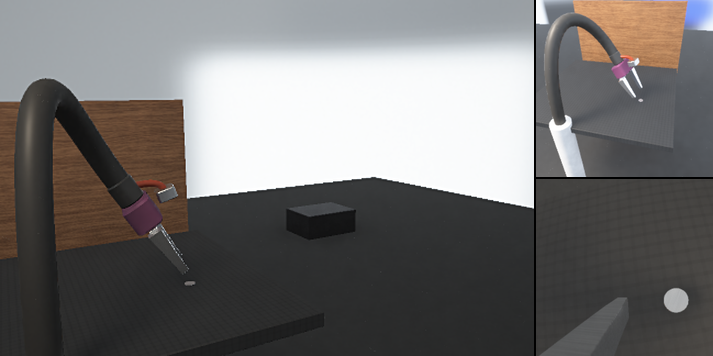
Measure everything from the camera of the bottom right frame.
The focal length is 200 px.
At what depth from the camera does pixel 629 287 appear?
0.641 feet

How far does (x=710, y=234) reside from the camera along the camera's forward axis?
0.195m

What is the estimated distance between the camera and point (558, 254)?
22.9 cm

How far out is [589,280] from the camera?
20.8 cm

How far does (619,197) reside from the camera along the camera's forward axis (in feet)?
0.781

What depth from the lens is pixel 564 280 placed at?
21.5cm

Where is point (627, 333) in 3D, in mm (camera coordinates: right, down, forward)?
(1, 60, 181)

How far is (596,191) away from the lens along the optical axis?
251 millimetres

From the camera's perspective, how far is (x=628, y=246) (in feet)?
0.692

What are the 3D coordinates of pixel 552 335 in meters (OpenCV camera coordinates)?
(-0.078, 0.069, 0.197)

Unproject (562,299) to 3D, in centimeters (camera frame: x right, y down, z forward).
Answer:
(-6.6, 3.2, 20.8)

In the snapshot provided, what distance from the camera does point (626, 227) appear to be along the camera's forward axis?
220 millimetres
